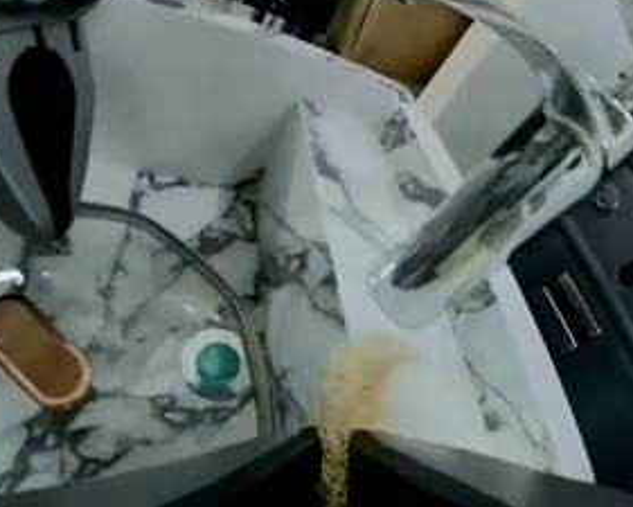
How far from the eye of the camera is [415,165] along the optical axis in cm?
26.5

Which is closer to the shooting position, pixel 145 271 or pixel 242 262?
pixel 145 271

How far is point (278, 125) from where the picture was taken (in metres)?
0.325

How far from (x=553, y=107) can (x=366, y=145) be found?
20.4 centimetres

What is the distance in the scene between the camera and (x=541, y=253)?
1.536ft

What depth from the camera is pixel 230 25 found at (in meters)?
0.239

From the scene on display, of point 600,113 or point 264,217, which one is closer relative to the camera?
point 600,113

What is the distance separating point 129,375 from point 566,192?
28.6 cm

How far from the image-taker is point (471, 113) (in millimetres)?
635

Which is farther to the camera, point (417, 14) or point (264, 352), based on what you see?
point (417, 14)

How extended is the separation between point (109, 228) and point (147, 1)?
0.192 m

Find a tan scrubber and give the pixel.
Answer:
(361, 375)

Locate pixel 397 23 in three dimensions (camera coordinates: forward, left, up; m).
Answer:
(0.601, -0.159, 0.464)

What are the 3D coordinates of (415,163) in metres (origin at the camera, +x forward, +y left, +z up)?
(0.266, -0.080, 0.074)

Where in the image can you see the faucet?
[507, 19]

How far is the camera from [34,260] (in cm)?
23.5

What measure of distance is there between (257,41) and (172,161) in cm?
15.5

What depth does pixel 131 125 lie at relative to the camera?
11.69 inches

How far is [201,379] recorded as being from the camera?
0.250 metres
